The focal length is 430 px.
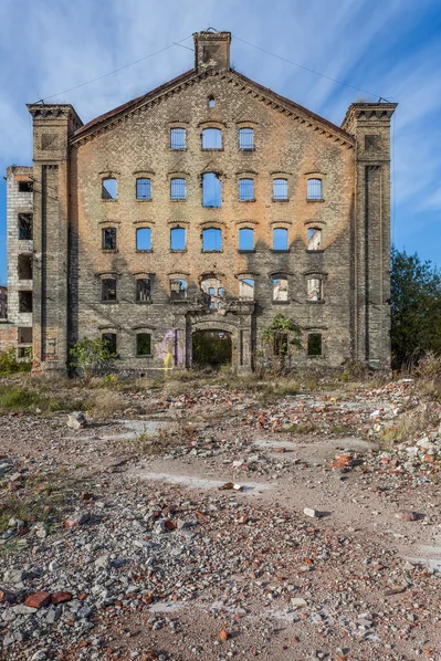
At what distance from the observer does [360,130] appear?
2124 cm

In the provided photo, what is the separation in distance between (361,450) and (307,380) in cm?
1146

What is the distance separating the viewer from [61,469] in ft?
22.6

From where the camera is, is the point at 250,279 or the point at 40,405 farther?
the point at 250,279

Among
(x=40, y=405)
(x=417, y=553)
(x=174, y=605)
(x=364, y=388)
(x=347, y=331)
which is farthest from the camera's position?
(x=347, y=331)

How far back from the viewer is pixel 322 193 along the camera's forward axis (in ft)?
71.1

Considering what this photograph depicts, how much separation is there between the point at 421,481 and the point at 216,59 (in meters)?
22.6

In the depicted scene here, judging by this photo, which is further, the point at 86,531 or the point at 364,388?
the point at 364,388

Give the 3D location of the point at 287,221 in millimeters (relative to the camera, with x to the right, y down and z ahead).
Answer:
(3392, -5478, 21558)

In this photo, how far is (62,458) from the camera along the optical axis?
7683 mm

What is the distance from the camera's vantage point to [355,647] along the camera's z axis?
10.2 feet

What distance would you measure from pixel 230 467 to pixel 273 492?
1249 mm

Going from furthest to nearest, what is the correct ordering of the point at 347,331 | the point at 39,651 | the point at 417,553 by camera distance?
the point at 347,331
the point at 417,553
the point at 39,651

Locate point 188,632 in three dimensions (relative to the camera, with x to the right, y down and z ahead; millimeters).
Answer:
(-242, 2287, 3243)

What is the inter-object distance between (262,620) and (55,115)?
23.5 m

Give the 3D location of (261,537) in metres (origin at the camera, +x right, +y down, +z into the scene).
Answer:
(0.45, 2.26, 4.67)

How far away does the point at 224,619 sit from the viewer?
11.1 ft

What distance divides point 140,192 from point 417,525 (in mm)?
20331

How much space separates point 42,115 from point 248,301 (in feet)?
44.9

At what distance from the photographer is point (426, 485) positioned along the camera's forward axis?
6.19 meters

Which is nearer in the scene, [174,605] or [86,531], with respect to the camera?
[174,605]

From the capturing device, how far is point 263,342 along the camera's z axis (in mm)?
21279

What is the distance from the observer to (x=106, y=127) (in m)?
21.7
